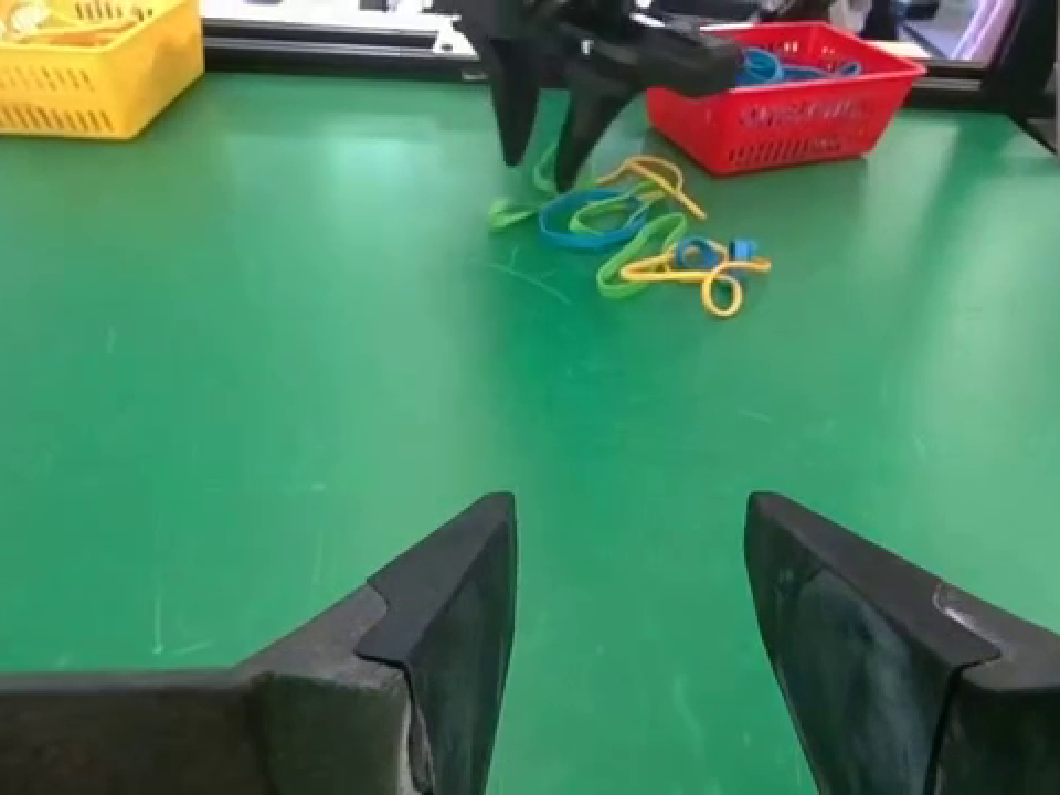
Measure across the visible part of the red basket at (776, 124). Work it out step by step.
Actual span ~ 16.4 cm
Opposite edges: (647, 109), (915, 80)
Apparent span = sqrt((915 - 647)**2 + (109 - 80)**2) = 270 px
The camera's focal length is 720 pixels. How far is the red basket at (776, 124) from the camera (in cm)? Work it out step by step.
Depth = focal length * actual span / apparent span = 720 * 16.4 / 270 = 43.7 cm
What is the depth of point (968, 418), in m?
0.287
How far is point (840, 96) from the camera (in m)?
0.419
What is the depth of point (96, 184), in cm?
39.2
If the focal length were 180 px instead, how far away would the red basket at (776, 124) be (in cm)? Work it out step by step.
Depth = focal length * actual span / apparent span = 180 * 16.4 / 270 = 10.9 cm
